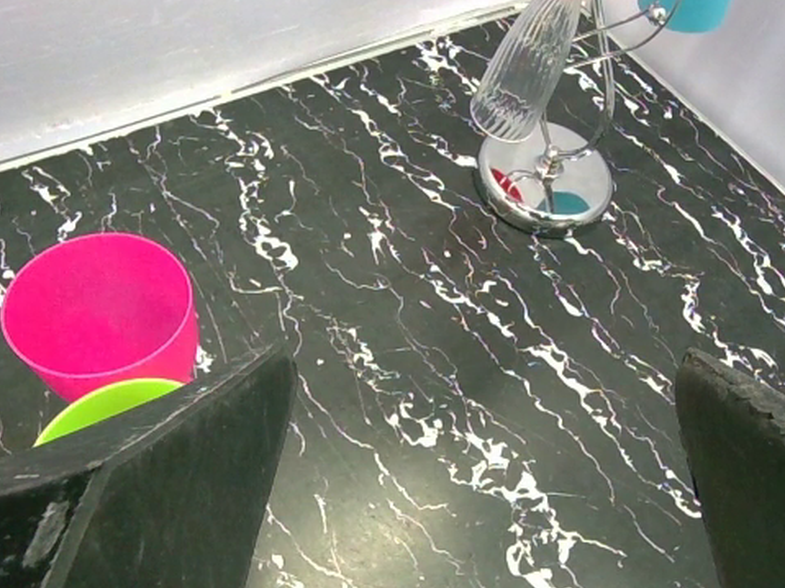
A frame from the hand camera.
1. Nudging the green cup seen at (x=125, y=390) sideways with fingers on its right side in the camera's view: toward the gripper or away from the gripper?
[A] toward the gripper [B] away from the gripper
[B] away from the gripper
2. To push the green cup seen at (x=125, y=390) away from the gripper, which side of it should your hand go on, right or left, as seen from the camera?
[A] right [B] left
[A] right
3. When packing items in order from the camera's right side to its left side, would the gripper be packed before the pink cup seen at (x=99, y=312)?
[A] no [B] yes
[B] yes
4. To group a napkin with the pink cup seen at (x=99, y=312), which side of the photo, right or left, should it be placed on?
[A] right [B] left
[B] left
